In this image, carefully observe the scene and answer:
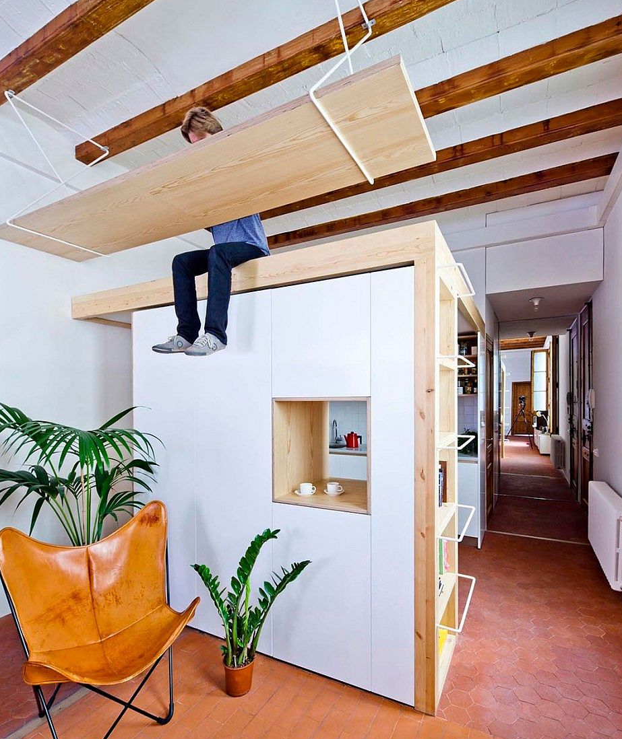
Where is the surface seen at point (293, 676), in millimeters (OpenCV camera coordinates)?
(-90, 1629, 2103)

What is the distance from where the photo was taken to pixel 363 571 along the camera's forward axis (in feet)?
6.50

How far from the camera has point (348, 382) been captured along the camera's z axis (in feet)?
6.87

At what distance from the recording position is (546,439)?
32.9ft

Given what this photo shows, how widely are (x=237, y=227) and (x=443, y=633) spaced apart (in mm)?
2642

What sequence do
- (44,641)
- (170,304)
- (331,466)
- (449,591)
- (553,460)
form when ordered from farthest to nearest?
1. (553,460)
2. (331,466)
3. (170,304)
4. (449,591)
5. (44,641)

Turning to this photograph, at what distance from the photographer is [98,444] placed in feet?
6.72

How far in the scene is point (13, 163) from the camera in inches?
118

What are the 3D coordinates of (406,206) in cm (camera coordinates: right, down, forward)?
(99, -166, 431)

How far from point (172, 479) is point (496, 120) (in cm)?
337

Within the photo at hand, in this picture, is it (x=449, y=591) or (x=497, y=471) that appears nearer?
(x=449, y=591)

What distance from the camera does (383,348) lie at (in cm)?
200

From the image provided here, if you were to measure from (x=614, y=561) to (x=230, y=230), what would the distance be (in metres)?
3.37

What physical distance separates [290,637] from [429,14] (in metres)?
3.38

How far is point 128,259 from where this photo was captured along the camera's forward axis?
3849 millimetres

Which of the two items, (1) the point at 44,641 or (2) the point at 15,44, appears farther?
(2) the point at 15,44

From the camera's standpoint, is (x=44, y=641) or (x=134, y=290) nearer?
(x=44, y=641)

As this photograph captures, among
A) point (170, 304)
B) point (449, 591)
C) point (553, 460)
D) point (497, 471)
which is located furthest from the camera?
point (553, 460)

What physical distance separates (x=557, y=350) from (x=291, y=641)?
8544mm

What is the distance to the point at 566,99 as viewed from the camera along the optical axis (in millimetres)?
2775

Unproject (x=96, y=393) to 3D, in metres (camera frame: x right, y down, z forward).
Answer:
(-1.80, 0.21, 3.51)

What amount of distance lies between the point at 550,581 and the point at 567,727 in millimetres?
1707

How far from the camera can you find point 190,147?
73.1 inches
